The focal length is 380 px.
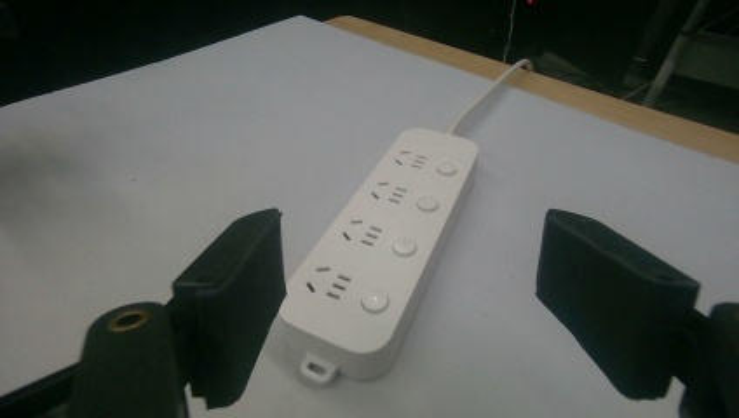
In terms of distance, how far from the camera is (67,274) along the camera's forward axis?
0.26 m

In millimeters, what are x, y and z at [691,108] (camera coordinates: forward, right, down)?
(1438, 1231, -382)

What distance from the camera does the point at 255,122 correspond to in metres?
0.40

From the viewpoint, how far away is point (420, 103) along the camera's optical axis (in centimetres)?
42.3

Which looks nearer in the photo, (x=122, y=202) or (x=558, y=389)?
(x=558, y=389)

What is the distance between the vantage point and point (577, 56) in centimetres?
170.9

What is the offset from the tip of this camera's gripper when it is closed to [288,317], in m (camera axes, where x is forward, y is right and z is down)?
(0.086, -0.051, 0.051)

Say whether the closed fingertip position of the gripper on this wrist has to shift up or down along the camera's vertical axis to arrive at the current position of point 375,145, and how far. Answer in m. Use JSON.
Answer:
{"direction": "up", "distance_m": 0.068}

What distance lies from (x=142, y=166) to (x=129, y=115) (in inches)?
4.18

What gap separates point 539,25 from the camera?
177.0 cm

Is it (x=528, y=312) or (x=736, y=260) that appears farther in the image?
(x=736, y=260)

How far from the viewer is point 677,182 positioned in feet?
1.06

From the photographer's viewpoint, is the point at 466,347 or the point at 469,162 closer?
the point at 466,347

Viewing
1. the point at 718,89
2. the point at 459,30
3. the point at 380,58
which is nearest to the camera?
the point at 380,58

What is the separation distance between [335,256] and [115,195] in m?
0.22

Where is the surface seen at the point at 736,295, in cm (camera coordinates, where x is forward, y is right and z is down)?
(24.2, 23.6, 5.6)

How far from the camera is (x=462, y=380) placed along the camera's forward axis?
204mm

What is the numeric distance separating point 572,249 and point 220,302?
7.4 cm

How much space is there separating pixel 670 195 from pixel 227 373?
1.204 feet

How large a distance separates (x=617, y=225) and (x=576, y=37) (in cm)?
175.1

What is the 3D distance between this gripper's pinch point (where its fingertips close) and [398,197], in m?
0.15

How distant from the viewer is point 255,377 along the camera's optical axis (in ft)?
0.68

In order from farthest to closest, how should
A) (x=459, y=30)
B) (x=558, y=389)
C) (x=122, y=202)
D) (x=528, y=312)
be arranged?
(x=459, y=30) > (x=122, y=202) > (x=528, y=312) > (x=558, y=389)

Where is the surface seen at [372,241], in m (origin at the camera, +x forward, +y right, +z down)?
(0.236, 0.002, 0.020)

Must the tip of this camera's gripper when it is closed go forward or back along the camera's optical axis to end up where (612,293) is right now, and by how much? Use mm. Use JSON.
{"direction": "back", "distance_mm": 39}

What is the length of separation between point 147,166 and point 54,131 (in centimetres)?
13.6

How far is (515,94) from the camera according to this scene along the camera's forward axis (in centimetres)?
43.4
